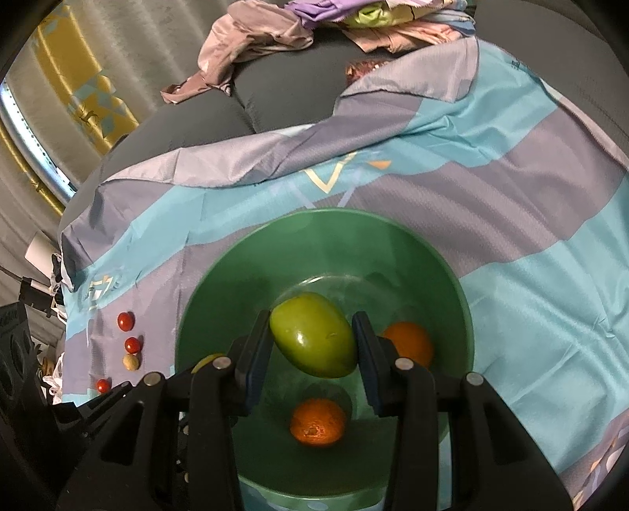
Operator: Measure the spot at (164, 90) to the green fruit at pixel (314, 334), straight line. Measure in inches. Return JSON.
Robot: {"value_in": 25.6}
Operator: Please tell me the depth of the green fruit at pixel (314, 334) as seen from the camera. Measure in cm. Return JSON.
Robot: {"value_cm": 9.3}
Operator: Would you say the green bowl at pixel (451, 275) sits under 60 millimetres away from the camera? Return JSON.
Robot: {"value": false}
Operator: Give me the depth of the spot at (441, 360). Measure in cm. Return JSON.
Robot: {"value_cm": 13.6}
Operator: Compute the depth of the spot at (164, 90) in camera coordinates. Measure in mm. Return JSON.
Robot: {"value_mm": 398}
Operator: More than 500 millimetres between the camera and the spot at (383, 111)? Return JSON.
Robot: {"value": false}
